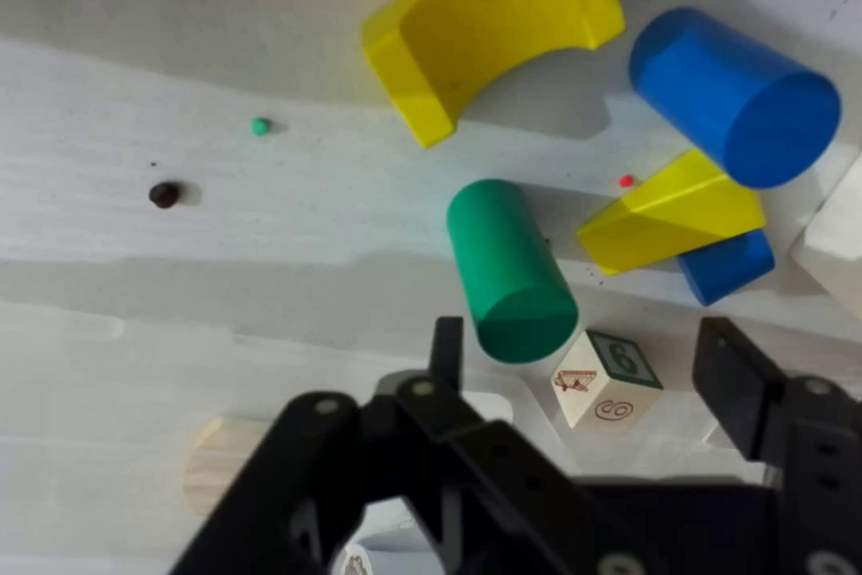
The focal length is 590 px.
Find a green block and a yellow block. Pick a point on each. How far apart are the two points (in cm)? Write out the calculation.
Green block: at (514, 271), depth ≈ 15.6 cm
Yellow block: at (671, 212), depth ≈ 20.2 cm
Gap in the image plane ≈ 6.2 cm
Depth gap = 20.2 − 15.6 = 4.6 cm
Total distance = √(gap in the image plane² + depth gap²) = √(6.2² + 4.6²) = 7.7 cm
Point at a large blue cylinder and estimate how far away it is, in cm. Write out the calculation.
Position in the image: (733, 97)
Edges: (702, 150), (758, 43)
Span in pixels = √((758 − 702)² + (150 − 43)²) = 121 px
Actual span ≈ 2.9 cm
Distance = focal length × actual span / span in pixels = 590 × 2.9 / 121 = 14.1 cm
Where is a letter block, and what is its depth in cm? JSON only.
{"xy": [606, 384], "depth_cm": 22.6}
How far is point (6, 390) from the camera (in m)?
0.212
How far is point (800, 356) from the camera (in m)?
0.287
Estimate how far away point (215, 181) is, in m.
0.179
